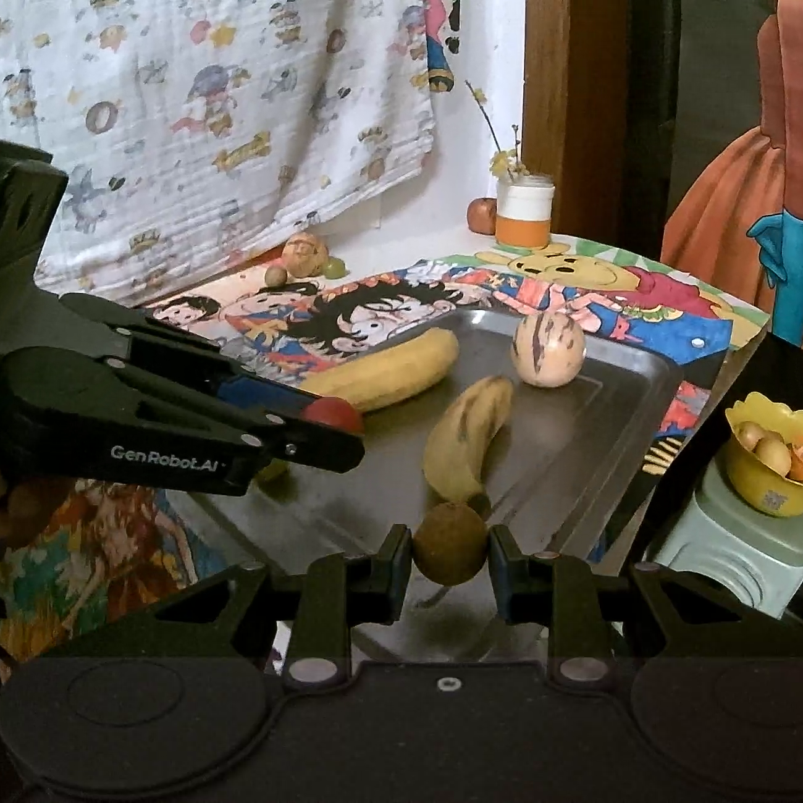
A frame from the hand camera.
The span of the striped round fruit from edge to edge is 4.8 cm.
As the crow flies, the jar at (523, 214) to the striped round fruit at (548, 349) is 38.9 cm.
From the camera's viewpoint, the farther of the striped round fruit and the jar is the jar.
